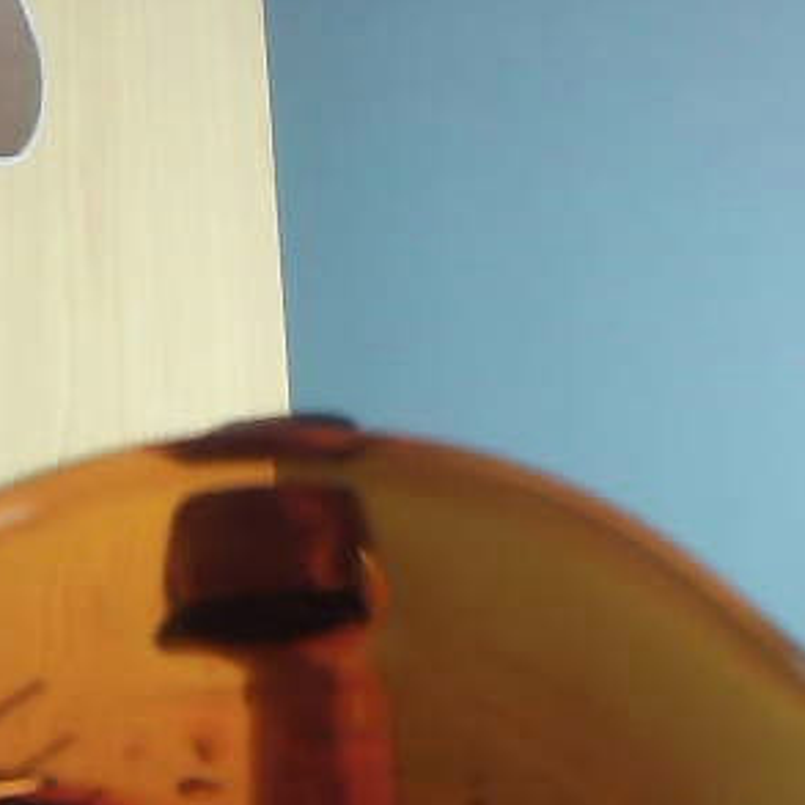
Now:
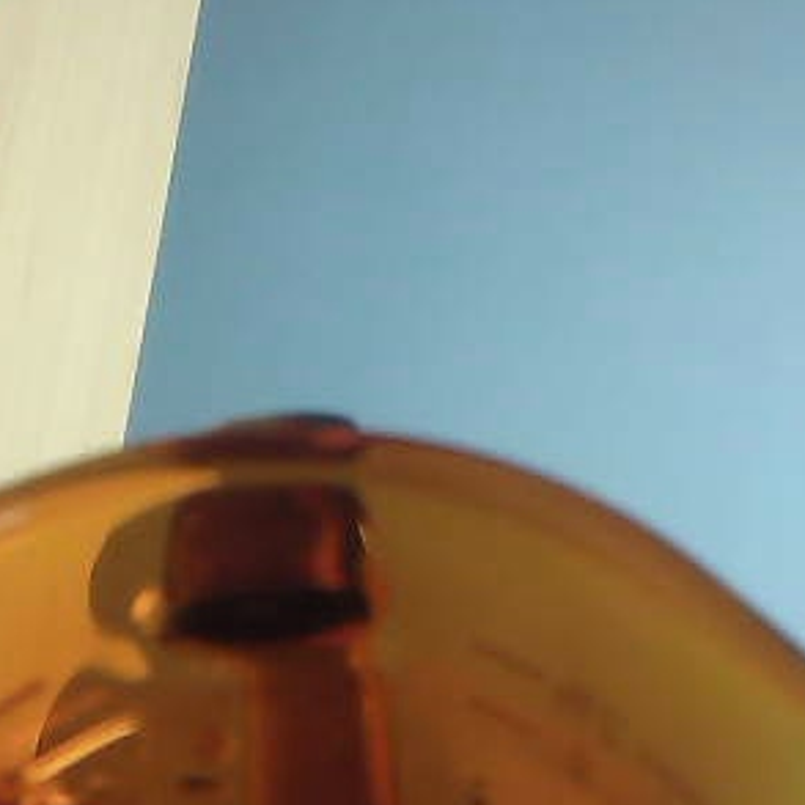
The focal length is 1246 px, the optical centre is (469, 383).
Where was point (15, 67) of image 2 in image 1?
[103, 168]
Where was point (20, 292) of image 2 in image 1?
[160, 376]
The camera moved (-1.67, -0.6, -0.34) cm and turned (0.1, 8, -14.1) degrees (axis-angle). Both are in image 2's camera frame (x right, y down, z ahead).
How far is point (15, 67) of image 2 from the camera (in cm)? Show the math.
Match in image 1: (103, 168)
Lens distortion: small
Corrected for the turn = (103, 168) rotated by (-0.1, -8, 14.1) degrees = (-25, 51)
Shift in x = -25 - 15 = -40 px
Pixels from centre = -25 - 469 = -494 px
Depth = (focal length × move right - pixels from centre × move ahead) / shift = (1246 × (-1.67) - (-494) × (-0.34)) / (-40) = (-2080.82 - 167.96) / (-40) = -2248.78 / (-40) = 56.2 cm
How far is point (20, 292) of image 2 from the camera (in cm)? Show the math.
Match in image 1: (160, 376)
Lens distortion: small
Corrected for the turn = (160, 376) rotated by (-0.1, -8, 14.1) degrees = (-19, 277)
Shift in x = -19 - 20 = -39 px
Pixels from centre = -19 - 469 = -488 px
Depth = (focal length × move right - pixels from centre × move ahead) / shift = (1246 × (-1.67) - (-488) × (-0.34)) / (-39) = (-2080.82 - 165.92) / (-39) = -2246.74 / (-39) = 57.6 cm
